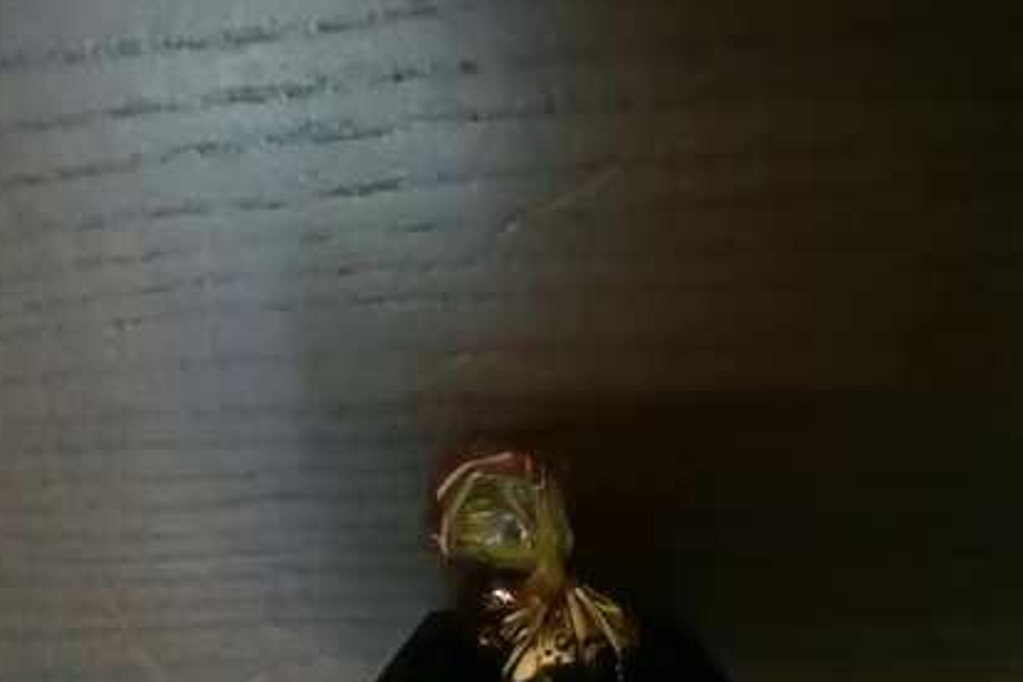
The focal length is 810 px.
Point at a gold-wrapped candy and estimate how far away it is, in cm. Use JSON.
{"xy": [557, 633], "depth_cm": 8.1}
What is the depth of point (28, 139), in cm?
7.8
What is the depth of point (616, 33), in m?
0.07
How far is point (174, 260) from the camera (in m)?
0.08
